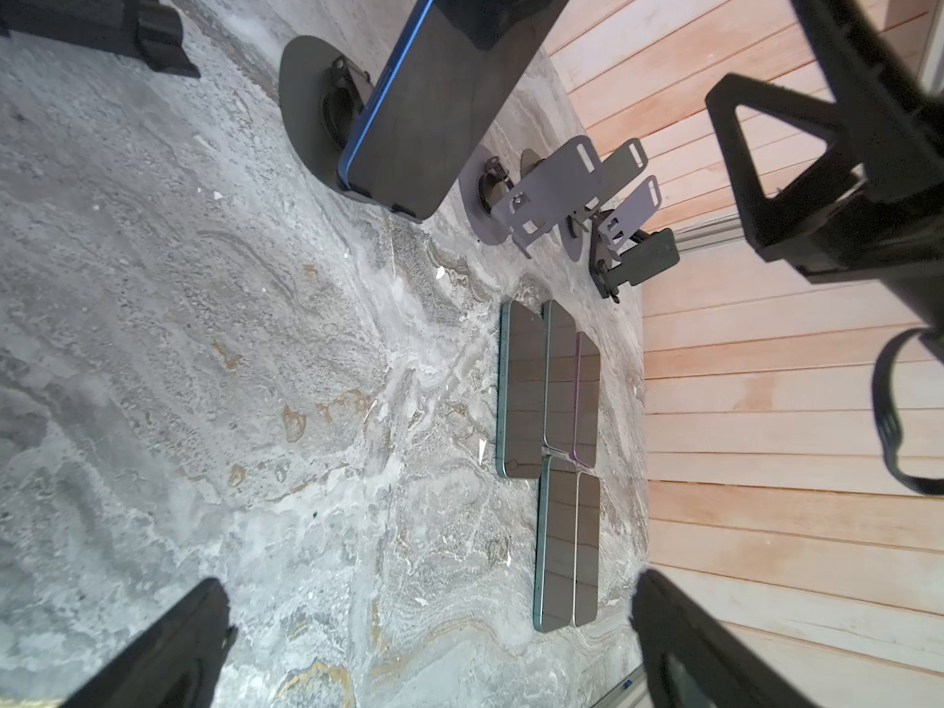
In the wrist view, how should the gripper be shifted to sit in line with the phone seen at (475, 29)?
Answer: 0.019 m to the right, 0.126 m up
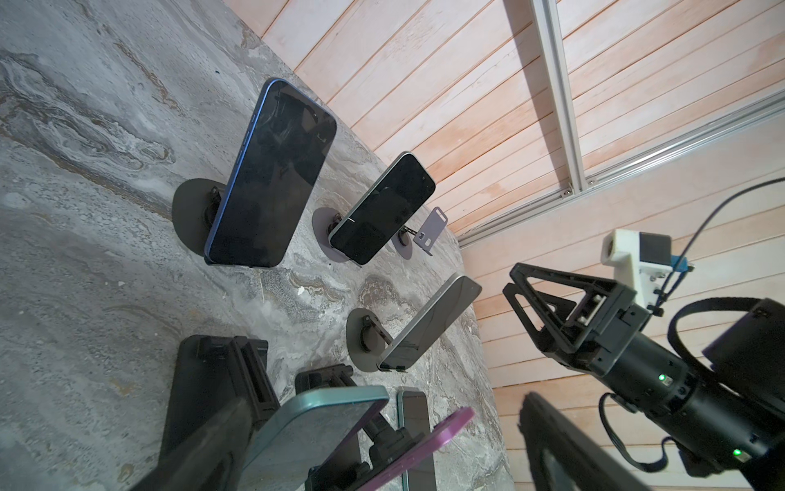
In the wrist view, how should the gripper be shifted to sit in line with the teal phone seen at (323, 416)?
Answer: 0.030 m to the left, 0.036 m down
